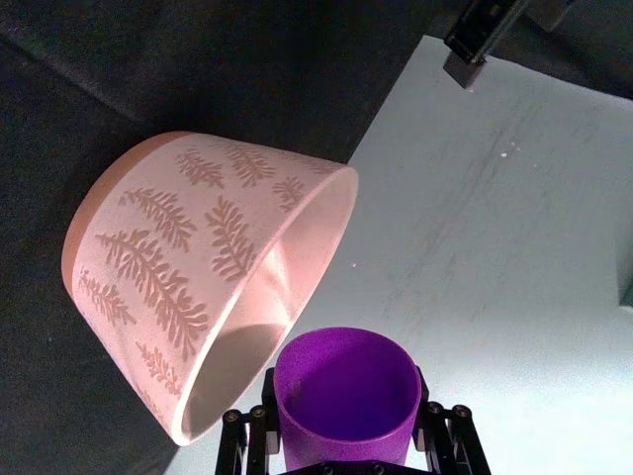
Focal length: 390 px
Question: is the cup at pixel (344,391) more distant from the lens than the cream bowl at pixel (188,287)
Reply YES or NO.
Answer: YES

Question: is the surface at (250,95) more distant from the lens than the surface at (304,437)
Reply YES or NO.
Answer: YES

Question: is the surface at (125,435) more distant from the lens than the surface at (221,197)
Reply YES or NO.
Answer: YES

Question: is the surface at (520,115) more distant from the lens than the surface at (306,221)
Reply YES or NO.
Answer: YES

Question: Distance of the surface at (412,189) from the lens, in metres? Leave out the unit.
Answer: 0.749

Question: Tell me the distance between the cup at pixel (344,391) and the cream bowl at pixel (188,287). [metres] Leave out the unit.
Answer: 0.087

